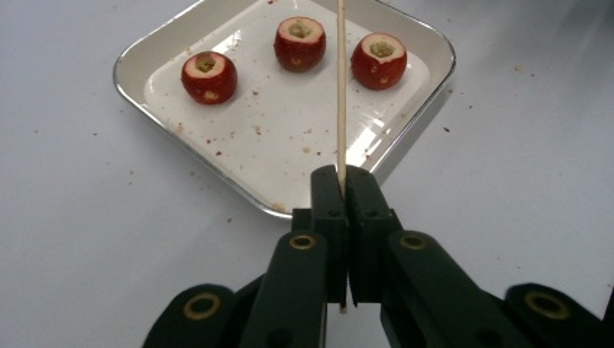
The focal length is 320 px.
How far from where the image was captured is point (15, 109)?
177 mm

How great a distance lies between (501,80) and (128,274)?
0.231 m

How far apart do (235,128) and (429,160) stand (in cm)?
10.5

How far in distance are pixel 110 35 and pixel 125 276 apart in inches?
6.37

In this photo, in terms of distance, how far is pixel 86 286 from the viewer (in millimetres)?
133

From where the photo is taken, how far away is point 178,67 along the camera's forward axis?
19.1cm

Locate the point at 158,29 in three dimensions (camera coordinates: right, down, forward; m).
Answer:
(-0.087, -0.084, 0.182)

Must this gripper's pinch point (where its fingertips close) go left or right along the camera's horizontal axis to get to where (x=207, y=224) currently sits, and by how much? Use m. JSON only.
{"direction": "left", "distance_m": 0.056}

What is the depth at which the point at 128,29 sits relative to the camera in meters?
0.210

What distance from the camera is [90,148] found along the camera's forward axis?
0.165 m

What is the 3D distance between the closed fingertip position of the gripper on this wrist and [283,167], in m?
0.051

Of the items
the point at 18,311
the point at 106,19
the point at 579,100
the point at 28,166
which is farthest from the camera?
the point at 106,19

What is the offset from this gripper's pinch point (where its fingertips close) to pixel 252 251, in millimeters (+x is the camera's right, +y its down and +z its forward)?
(-34, 27, 28)

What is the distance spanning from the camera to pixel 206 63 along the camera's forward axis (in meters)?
0.174

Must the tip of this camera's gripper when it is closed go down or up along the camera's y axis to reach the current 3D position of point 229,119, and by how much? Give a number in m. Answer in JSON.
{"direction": "up", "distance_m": 0.037}

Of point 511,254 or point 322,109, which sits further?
point 322,109

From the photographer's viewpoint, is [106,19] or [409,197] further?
[106,19]

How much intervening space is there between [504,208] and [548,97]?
86 mm

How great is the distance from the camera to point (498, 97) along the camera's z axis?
18.8 cm

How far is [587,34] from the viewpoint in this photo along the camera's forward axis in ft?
0.709

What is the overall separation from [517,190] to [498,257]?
0.127 feet

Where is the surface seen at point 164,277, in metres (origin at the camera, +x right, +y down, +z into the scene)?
(-0.062, 0.045, 0.135)

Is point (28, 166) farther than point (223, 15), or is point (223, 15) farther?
point (223, 15)

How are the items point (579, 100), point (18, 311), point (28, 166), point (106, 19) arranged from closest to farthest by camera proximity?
point (18, 311)
point (28, 166)
point (579, 100)
point (106, 19)

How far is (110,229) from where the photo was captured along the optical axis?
0.145 metres

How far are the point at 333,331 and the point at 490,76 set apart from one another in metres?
0.177

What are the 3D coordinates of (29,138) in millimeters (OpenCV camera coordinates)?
(-149, -19, 168)
